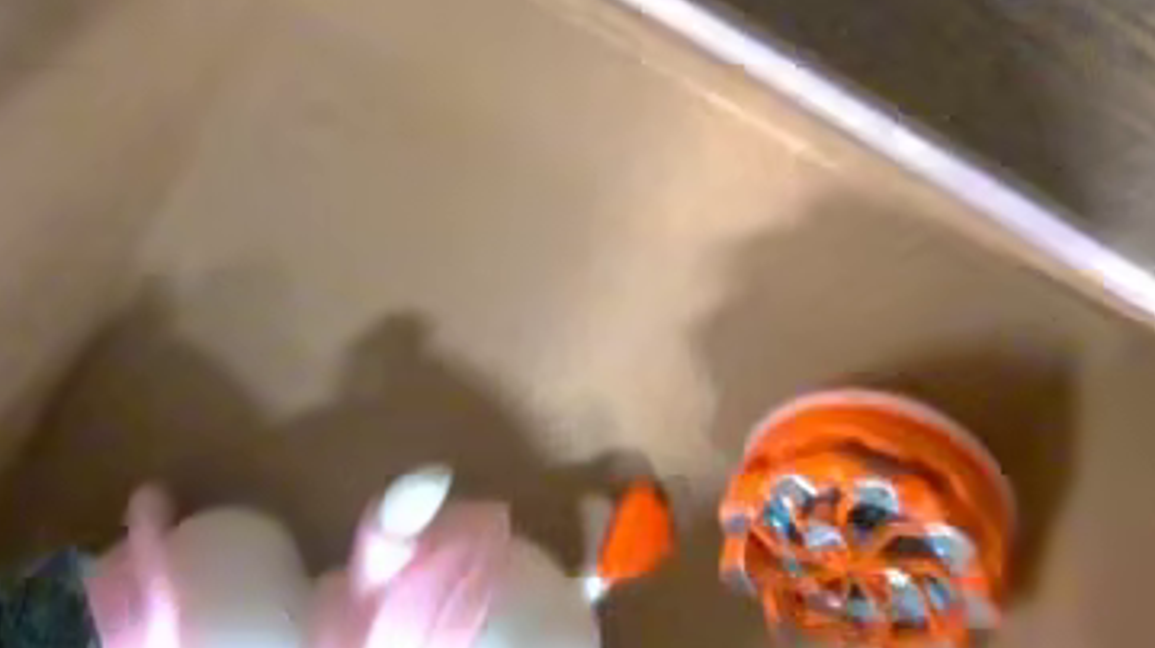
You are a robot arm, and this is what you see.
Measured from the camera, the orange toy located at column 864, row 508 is 18.2cm away.
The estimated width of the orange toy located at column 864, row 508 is 4.9cm.
